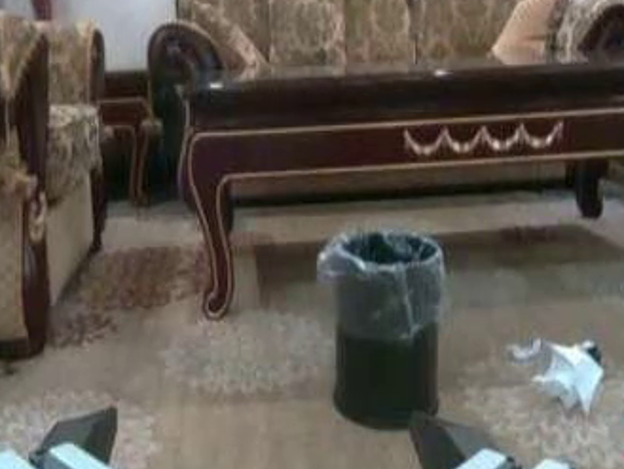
What's the straight distance from the table @ (473, 122) over to the bin @ (385, 325)?
0.72 m
Looking at this photo, what's the depth of the table @ (473, 122)?
1.76 m
is the camera less than 0.63 m away from pixel (359, 348)
Nope
Let me know the depth of pixel (412, 219).
2.56 m
Estimate the camera's range to pixel (14, 329).
1.46 m
Need depth of pixel (594, 243) from the camera.
2.30 m
How far is pixel (256, 274) to pixel (359, 348)?
0.86 m
Give an estimate of the distance between pixel (458, 392) and pixel (14, 329).
1.06 m
